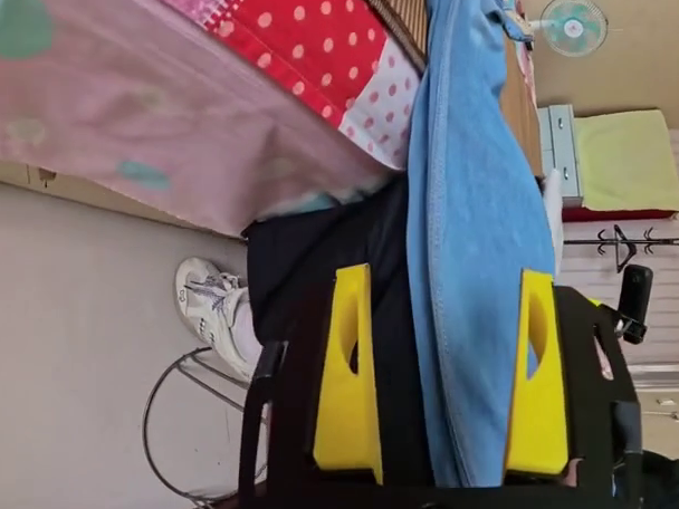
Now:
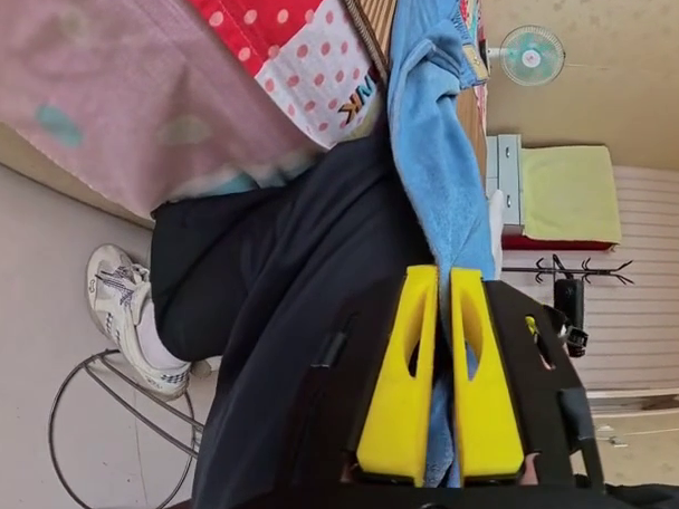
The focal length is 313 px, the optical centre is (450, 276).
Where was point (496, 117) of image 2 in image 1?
[545, 89]
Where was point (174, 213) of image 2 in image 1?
[265, 232]
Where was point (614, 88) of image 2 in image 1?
[662, 51]
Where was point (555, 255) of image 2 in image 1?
[617, 225]
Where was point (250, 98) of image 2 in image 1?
[333, 143]
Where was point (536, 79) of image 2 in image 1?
[581, 49]
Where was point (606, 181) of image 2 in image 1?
[663, 146]
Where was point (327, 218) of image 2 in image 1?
hidden
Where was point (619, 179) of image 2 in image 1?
[676, 143]
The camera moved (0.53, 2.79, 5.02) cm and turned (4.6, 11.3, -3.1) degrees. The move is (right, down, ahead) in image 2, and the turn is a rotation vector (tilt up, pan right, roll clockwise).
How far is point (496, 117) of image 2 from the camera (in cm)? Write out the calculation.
Match in image 1: (545, 89)
Lens distortion: too large to triangulate
Estimated depth ≈ 270.3 cm
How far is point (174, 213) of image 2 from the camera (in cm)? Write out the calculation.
Match in image 1: (265, 232)
Lens distortion: too large to triangulate
Estimated depth ≈ 28.7 cm
